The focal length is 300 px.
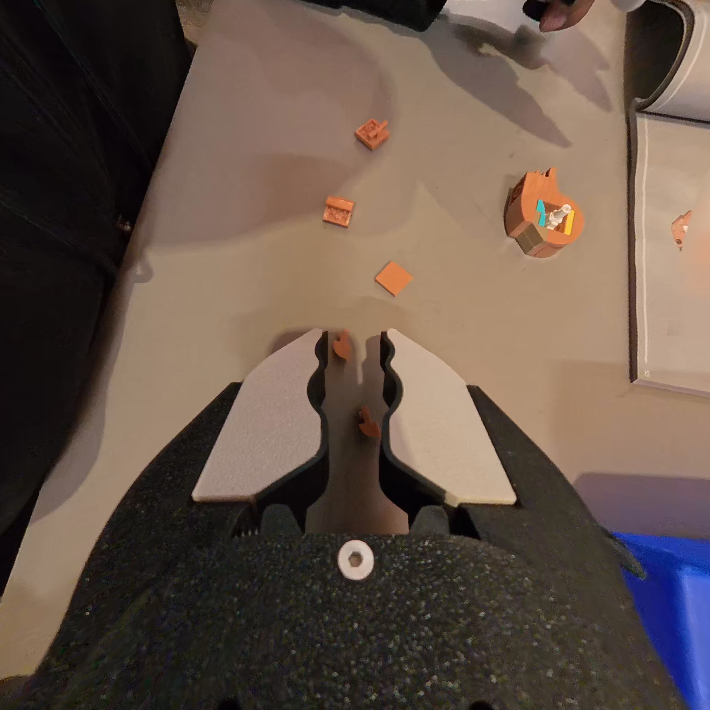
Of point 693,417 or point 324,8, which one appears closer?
point 693,417

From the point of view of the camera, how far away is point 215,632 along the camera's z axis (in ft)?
0.137

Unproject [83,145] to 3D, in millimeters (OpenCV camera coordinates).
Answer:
(-120, -93, 132)

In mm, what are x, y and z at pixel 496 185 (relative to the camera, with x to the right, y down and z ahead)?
(91, -110, 192)

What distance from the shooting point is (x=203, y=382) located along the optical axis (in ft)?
0.530

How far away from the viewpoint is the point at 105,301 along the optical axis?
16.9cm

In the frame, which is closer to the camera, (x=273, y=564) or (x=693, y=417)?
(x=273, y=564)

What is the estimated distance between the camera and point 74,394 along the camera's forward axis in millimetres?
151

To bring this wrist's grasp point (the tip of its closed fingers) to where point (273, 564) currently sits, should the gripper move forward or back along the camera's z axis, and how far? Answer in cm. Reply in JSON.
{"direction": "back", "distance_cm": 9.5}

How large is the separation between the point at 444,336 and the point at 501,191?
0.346ft

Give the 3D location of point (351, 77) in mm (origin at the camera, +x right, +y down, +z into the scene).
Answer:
(-3, -191, 205)

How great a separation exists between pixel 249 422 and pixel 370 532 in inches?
4.16

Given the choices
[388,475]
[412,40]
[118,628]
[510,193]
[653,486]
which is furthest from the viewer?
[412,40]

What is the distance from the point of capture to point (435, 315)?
6.83 inches

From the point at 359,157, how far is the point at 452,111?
2.92 inches

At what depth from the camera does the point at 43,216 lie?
0.392 ft

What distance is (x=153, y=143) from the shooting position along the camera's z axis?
0.607 feet

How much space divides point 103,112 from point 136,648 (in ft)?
0.701

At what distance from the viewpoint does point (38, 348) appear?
5.03 inches

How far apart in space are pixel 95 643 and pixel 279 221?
0.186 m

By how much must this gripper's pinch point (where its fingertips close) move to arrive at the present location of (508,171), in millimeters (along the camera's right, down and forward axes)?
(100, -110, 50)

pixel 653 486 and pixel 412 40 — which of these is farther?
pixel 412 40

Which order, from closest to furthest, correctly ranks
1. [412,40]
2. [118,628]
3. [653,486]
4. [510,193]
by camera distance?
[118,628], [653,486], [510,193], [412,40]

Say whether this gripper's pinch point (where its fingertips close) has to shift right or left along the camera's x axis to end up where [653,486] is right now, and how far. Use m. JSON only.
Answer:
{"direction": "right", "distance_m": 0.158}

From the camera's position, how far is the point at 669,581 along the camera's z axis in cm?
10.5

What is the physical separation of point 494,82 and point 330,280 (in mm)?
188

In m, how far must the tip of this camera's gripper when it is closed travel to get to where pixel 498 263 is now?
0.105
